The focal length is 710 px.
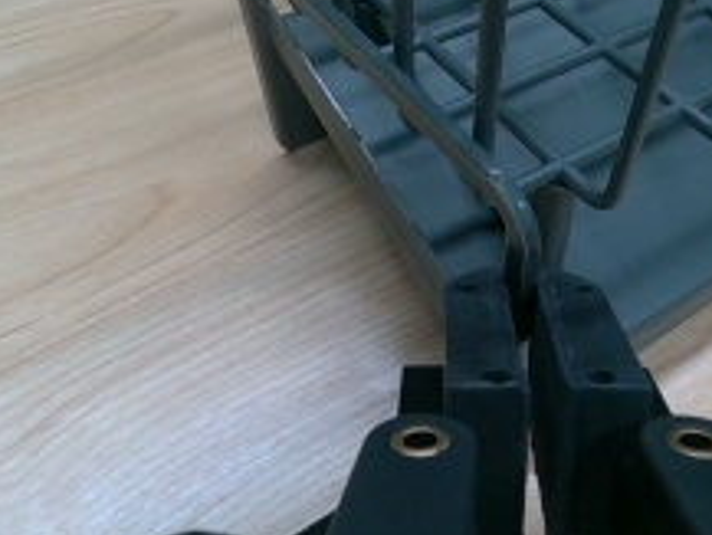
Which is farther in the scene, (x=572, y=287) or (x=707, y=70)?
(x=707, y=70)

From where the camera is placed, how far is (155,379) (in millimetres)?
152

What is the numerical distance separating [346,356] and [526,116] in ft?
0.212

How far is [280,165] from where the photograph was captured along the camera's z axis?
0.182 metres

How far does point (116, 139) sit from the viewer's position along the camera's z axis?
0.615 ft

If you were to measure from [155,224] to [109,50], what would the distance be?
63 mm

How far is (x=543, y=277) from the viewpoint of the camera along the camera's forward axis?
98mm

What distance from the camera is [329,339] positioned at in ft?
0.509

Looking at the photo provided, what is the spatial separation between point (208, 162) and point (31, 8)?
7.9cm

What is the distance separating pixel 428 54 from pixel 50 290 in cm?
9.8

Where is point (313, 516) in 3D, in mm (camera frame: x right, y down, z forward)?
(-8, 47, 135)

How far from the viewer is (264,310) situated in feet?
0.523

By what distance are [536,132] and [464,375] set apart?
78 mm

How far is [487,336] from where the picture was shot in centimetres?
8.6

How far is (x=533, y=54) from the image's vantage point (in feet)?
0.540

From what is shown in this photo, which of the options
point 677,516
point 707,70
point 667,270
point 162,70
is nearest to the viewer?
point 677,516

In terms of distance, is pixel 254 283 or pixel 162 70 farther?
pixel 162 70

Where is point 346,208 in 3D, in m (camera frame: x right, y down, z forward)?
(-0.002, -0.014, 0.174)

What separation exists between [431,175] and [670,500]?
0.088 m

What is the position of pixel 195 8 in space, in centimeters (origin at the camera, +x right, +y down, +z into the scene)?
(-4.5, -7.5, 21.5)

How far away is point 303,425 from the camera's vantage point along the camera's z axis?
0.476ft

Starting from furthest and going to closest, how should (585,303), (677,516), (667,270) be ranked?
(667,270), (585,303), (677,516)

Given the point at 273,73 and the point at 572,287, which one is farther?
the point at 273,73
